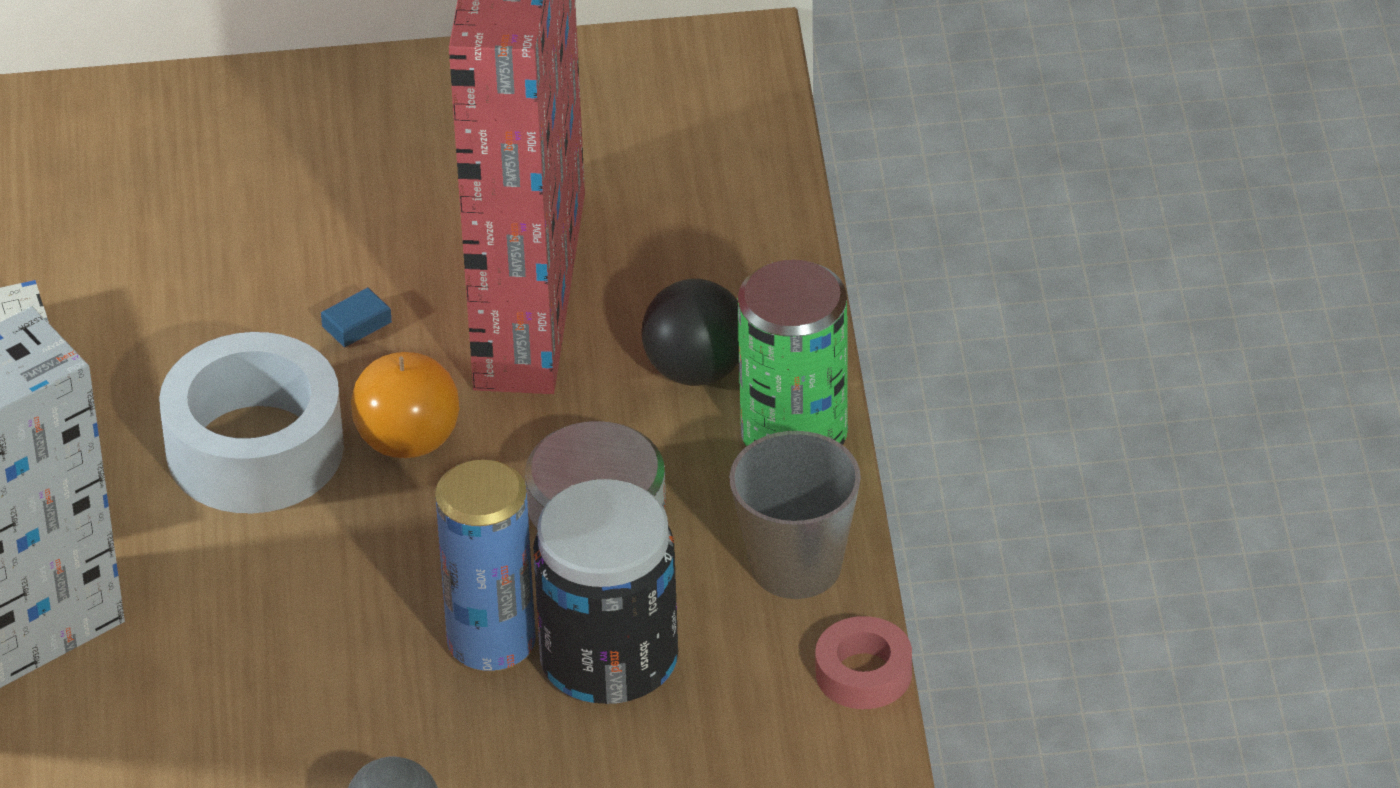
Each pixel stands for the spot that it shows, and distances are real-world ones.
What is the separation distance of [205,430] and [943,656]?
0.959 metres

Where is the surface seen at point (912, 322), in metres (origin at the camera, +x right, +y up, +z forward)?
(0.170, 0.057, 4.464)

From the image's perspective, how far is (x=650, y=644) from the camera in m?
3.267

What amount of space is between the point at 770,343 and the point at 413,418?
0.746 feet

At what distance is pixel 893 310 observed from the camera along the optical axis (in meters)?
4.474

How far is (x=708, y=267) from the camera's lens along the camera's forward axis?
356.1 cm

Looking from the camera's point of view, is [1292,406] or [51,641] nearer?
[51,641]

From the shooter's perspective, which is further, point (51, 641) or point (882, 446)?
point (882, 446)

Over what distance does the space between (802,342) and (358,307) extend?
1.068 ft

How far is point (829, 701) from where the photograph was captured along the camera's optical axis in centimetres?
329.6

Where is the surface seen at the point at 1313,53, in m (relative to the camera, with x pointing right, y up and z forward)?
(0.515, 0.286, 4.683)

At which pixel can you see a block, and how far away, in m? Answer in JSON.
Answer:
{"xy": [356, 317], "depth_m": 3.514}

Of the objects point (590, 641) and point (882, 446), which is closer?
point (590, 641)

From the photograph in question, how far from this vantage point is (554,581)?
127.36 inches

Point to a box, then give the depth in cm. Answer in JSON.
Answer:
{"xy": [517, 183], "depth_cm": 335.7}

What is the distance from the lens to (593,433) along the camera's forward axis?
11.182 ft

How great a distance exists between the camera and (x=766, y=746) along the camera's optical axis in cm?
327.2

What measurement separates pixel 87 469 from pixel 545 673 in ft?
0.976

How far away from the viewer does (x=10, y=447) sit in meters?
3.199
